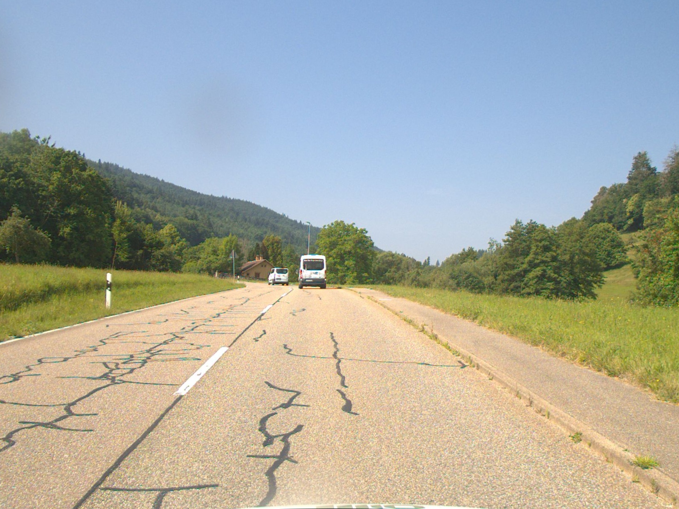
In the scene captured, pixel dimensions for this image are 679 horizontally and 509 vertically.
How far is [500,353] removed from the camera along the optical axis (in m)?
10.4

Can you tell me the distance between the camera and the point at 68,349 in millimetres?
10970

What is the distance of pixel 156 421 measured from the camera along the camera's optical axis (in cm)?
627

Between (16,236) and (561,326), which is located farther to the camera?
(16,236)

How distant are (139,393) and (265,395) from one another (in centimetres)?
139

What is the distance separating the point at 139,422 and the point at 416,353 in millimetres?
5636

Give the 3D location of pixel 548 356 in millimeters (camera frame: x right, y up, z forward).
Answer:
(3150, -1464, 10386)

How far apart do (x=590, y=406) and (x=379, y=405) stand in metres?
2.06

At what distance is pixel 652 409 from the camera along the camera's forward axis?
667 centimetres

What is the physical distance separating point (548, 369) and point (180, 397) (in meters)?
4.73

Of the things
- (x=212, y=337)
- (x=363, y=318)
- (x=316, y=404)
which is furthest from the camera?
(x=363, y=318)

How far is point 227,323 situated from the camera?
16.1 metres

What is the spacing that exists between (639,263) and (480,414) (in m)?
35.0

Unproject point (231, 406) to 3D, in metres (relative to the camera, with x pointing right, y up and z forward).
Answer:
(-1.09, -1.46, 6.89)

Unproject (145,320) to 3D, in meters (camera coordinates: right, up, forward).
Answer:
(-4.74, -1.55, 16.71)

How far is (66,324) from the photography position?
49.0ft

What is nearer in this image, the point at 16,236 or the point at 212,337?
the point at 212,337

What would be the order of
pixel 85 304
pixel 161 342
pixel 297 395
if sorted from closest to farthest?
pixel 297 395 → pixel 161 342 → pixel 85 304

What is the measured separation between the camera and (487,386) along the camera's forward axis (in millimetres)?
8213

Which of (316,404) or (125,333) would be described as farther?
(125,333)

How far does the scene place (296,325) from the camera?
15628 mm

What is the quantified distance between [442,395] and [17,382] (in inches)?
196

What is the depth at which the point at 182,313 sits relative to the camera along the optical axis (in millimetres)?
19284
